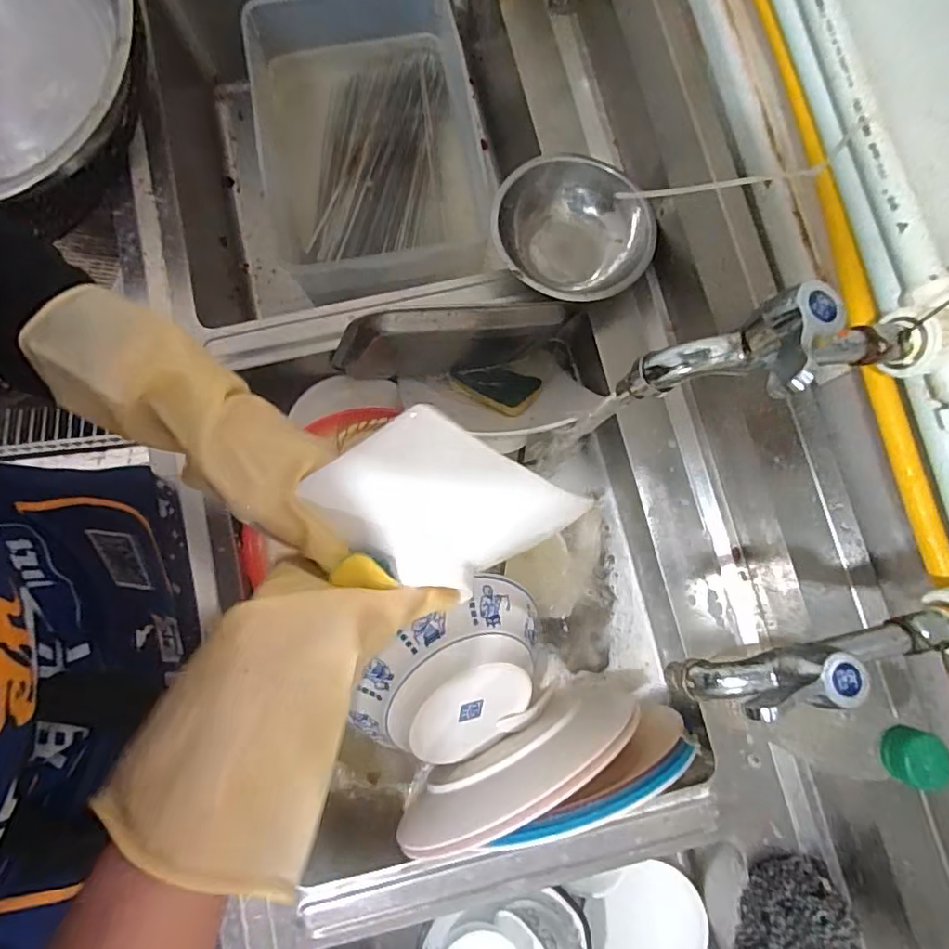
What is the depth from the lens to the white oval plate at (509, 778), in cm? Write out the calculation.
Opposite edges: (402, 853), (638, 696)
Real span across the view ≈ 27.4 cm
Span in pixels = √((638 - 402)² + (853 - 696)²) = 283 px
Focal length ≈ 550 px
Depth = focal length · real span / span in pixels = 550 · 27.4 / 283 = 53.3 cm
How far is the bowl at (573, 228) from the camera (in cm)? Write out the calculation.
Opposite edges: (491, 228), (657, 228)
Real span across the view ≈ 17.4 cm
Span in pixels = 657 - 491 = 166 px
Depth = focal length · real span / span in pixels = 550 · 17.4 / 166 = 57.7 cm
